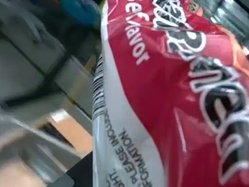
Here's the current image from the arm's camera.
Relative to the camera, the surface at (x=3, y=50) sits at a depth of 229.0 centimetres.
